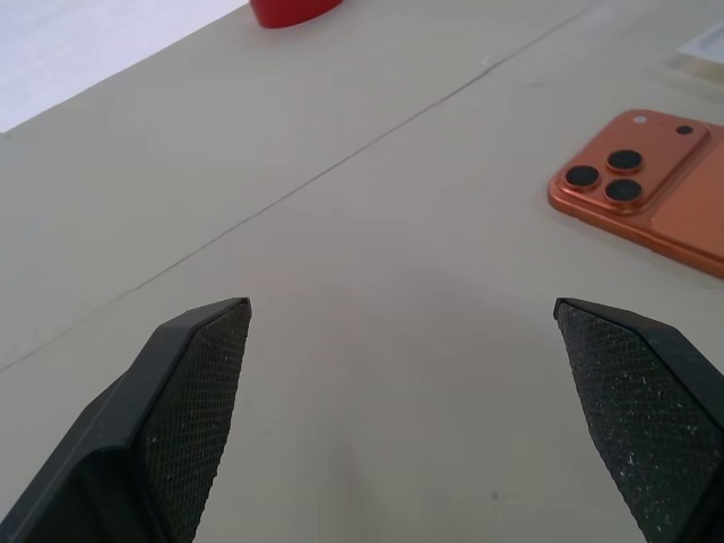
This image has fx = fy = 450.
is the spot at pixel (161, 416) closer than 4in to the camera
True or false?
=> True
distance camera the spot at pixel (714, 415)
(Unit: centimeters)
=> Around 5.8cm
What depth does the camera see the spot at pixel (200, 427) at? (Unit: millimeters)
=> Around 72mm
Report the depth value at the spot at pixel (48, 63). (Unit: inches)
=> Around 22.9in
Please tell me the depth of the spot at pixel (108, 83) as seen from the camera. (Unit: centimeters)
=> Around 55.9cm
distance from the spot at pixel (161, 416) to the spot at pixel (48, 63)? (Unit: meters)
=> Around 0.711m
